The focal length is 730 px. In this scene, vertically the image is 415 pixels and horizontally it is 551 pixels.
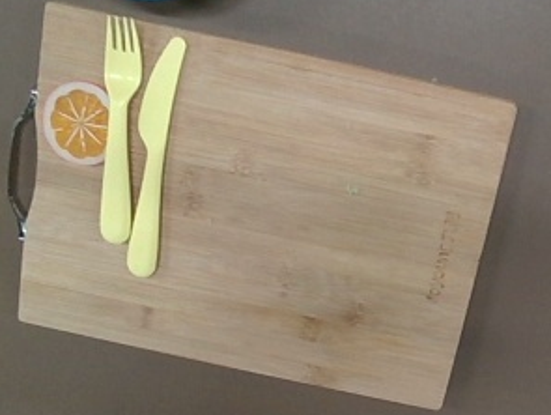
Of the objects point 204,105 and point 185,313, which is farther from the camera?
point 185,313

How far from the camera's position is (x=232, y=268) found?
541mm

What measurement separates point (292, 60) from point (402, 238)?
0.15m

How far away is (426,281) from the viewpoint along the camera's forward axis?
1.697 feet

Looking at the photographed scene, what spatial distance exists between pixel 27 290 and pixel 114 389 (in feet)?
0.33

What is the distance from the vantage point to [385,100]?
1.624 feet

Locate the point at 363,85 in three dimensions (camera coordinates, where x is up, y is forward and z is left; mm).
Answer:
(84, 496, -61)

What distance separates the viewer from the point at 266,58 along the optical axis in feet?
1.65

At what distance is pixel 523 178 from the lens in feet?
1.64

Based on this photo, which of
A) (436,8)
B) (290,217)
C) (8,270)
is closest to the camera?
(436,8)

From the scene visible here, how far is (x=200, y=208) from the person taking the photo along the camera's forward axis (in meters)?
0.54

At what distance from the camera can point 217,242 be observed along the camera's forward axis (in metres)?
0.54

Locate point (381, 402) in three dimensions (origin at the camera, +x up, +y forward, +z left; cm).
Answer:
(-15.2, 55.4, -8.3)

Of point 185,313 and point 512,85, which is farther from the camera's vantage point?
point 185,313

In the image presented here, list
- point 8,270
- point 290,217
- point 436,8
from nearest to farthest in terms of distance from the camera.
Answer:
1. point 436,8
2. point 290,217
3. point 8,270

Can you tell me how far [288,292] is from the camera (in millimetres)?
537

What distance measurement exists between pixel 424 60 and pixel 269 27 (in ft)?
0.36

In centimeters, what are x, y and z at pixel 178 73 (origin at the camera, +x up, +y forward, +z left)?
(9.1, 51.5, 6.4)

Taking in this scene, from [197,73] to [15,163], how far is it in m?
0.15

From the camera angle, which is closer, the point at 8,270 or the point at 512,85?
the point at 512,85

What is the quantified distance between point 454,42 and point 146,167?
0.23 metres

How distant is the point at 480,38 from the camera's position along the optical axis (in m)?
0.49

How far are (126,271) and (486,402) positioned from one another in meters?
0.29
